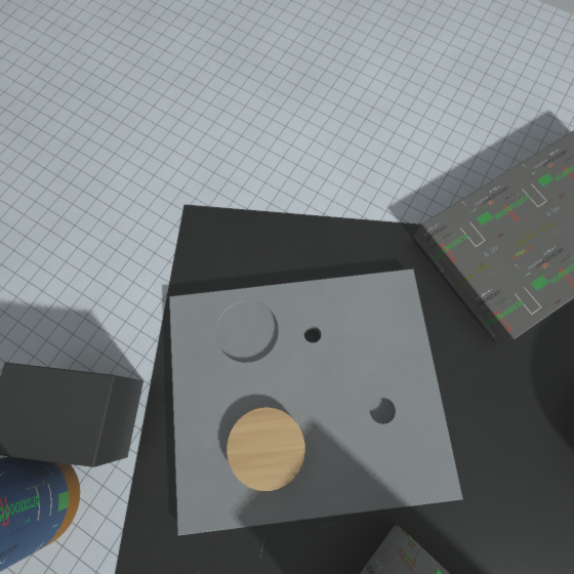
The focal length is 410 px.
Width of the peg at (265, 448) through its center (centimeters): 5
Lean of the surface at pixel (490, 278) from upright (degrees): 90
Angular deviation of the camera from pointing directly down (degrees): 17
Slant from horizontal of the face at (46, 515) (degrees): 90
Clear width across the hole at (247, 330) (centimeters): 4
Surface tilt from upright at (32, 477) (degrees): 0
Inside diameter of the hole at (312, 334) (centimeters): 1
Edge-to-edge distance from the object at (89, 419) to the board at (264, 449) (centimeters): 2
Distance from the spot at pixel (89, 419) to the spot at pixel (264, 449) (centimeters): 10
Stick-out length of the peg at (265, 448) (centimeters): 1
